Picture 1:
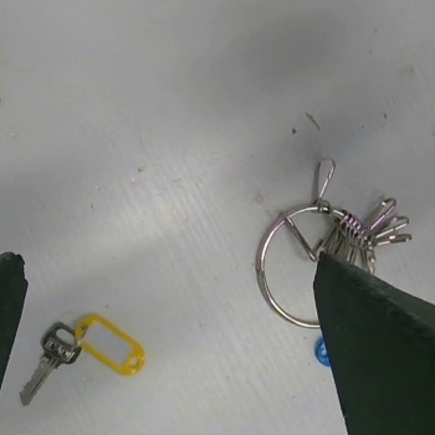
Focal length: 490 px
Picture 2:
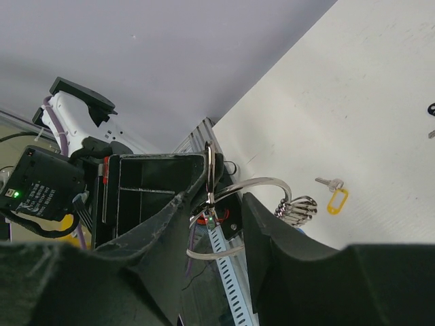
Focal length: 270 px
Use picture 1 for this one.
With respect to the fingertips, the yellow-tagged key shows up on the left side of the frame.
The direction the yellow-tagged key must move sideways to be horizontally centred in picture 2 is left.
